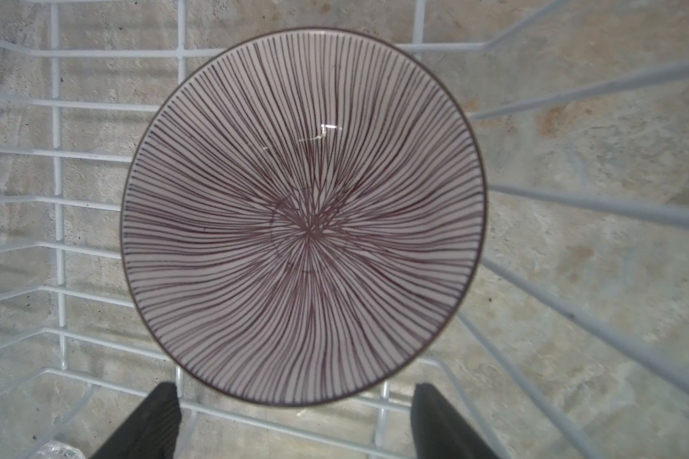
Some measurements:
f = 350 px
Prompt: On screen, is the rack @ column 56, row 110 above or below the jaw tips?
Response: above

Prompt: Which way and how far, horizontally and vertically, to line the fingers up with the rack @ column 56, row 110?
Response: left by 15.0 centimeters, then up by 3.8 centimeters

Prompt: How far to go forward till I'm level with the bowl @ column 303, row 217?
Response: 6.7 centimeters

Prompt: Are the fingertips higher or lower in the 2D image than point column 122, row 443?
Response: higher

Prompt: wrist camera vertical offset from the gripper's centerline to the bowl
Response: up by 1.7 centimeters

